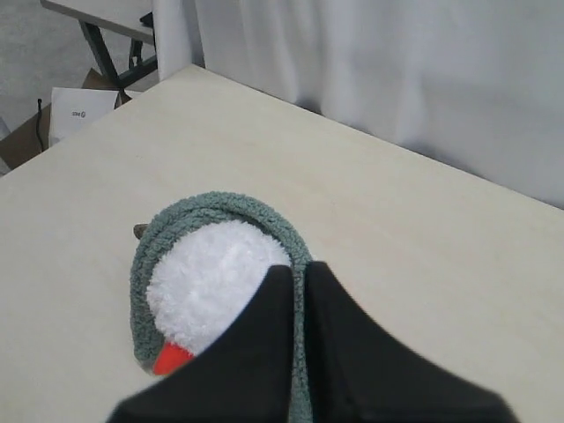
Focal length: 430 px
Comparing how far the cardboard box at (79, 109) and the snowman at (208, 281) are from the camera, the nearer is the snowman.
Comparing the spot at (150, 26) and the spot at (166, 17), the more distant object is the spot at (150, 26).
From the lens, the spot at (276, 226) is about 33.7 centimetres away.
